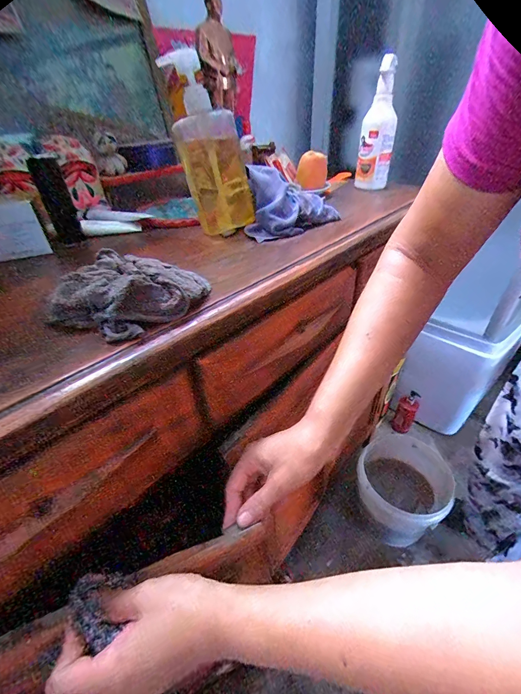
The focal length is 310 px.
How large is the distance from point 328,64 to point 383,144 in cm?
56.7

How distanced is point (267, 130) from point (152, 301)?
0.926 meters

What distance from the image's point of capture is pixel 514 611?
0.639ft

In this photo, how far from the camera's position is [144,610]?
24.4 cm

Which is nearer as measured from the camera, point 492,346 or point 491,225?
point 491,225

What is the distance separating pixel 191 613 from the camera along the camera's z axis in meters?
0.239

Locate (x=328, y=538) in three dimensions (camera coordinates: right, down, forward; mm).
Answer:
(224, 633, 1033)

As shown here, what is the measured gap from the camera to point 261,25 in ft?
2.812

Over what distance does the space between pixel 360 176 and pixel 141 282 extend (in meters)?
0.603

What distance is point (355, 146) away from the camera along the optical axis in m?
1.145

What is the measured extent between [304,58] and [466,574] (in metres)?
1.249

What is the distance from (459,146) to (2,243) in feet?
1.915

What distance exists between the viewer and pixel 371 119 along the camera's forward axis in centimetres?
64.3

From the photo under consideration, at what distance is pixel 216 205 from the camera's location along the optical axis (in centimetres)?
50.5

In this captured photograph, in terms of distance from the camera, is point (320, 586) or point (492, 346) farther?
point (492, 346)

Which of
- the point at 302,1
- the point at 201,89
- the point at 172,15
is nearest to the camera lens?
the point at 201,89

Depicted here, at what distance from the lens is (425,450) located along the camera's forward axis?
1.111 meters

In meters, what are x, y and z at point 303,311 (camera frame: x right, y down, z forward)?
(0.060, -0.050, 0.442)

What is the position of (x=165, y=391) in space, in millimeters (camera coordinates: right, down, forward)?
(-96, 45, 318)

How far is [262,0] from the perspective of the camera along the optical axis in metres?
0.849

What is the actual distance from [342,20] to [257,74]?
333mm

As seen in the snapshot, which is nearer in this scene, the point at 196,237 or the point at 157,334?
the point at 157,334

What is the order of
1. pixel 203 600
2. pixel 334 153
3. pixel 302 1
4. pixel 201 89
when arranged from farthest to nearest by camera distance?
pixel 334 153 → pixel 302 1 → pixel 201 89 → pixel 203 600
